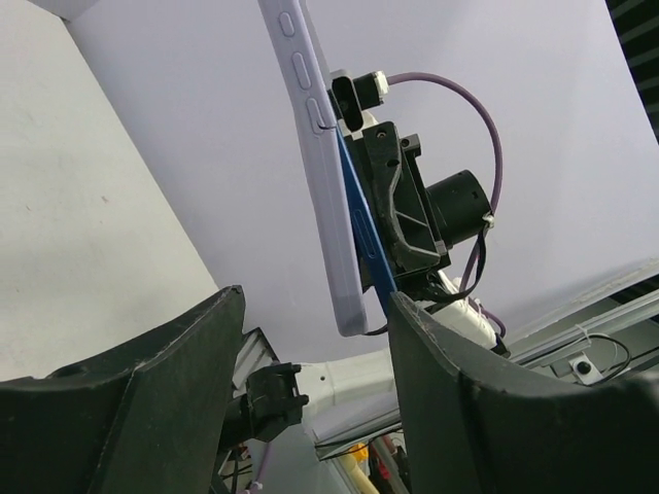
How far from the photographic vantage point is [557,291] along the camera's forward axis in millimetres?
862

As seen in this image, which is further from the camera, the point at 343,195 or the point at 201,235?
the point at 201,235

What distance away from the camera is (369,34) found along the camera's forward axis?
2.571ft

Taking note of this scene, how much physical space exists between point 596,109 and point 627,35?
2081 millimetres

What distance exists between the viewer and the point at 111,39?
813mm

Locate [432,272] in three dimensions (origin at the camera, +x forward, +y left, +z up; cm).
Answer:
(39.2, -10.2, -2.0)

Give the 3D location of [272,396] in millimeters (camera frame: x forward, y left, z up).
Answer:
(535, 73, -192)

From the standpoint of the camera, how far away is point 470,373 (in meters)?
0.07

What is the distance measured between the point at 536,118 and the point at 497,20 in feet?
0.67

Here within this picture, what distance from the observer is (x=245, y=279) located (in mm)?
871

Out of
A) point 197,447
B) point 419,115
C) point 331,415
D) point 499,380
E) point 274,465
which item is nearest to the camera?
point 499,380

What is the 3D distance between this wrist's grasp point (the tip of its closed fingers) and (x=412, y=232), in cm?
12.1

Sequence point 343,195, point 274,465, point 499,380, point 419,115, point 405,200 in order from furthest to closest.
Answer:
point 419,115
point 274,465
point 405,200
point 343,195
point 499,380

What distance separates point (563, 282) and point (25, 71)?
1.04 metres

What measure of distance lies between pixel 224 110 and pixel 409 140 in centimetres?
62.7

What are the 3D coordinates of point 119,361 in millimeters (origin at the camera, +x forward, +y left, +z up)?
(80, 41, -22)

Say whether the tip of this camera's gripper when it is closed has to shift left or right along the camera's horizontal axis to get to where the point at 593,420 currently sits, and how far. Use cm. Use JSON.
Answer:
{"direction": "right", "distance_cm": 3.1}

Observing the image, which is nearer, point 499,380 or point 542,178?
point 499,380

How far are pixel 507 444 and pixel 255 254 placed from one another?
2.704 ft

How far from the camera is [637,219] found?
82.7 centimetres

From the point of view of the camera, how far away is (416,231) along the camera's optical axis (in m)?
0.25

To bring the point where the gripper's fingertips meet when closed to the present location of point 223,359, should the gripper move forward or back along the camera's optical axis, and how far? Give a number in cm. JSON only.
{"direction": "back", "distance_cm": 2.5}

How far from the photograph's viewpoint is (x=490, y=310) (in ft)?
2.88

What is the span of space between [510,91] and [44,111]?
813 mm

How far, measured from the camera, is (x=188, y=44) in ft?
2.62

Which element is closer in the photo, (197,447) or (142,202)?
(197,447)

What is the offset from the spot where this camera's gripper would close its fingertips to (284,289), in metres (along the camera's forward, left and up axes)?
(0.720, 0.086, -0.064)
